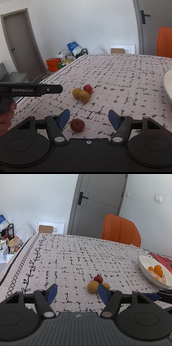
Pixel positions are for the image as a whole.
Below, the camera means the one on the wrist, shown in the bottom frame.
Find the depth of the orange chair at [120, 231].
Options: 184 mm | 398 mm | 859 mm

859 mm

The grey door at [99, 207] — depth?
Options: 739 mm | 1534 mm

1534 mm

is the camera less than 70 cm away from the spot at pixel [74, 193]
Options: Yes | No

No

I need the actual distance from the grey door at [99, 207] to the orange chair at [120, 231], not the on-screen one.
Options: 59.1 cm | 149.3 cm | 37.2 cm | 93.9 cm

93.9 cm

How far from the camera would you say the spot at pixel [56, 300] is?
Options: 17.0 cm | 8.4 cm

17.0 cm

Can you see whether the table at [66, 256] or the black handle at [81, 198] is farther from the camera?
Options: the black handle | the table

the black handle

